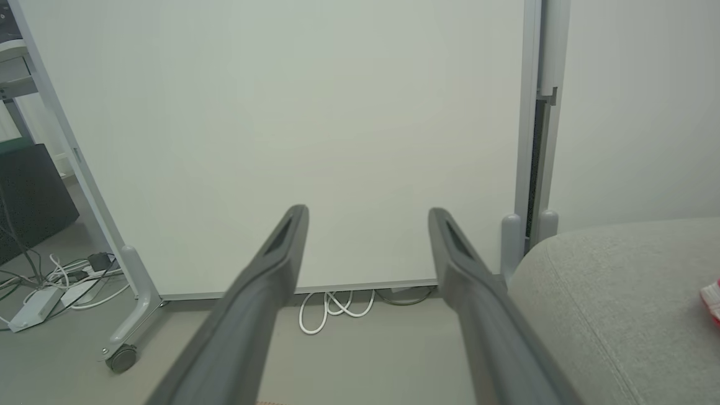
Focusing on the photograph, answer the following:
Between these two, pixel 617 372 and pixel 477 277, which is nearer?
pixel 477 277

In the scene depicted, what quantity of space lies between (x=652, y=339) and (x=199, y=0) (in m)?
0.771

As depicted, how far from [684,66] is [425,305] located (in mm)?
721

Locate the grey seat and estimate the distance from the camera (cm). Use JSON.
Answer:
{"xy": [614, 313], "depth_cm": 26.5}

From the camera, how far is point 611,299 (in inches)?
10.98

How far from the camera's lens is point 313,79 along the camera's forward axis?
0.576 meters

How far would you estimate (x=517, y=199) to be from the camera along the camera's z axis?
64.1cm

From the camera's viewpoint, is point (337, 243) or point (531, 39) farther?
point (337, 243)

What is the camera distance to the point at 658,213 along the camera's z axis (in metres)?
0.622

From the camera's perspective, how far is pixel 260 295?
0.243 feet

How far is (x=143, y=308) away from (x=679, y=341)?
3.361ft

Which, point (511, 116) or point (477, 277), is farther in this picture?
point (511, 116)

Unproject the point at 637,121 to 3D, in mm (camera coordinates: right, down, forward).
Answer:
(536, -157, 549)

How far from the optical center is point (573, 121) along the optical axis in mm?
563

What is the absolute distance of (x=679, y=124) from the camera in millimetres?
542

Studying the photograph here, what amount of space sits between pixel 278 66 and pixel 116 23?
31.9 centimetres

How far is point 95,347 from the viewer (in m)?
0.811

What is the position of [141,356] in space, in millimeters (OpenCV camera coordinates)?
(-545, 384, 759)
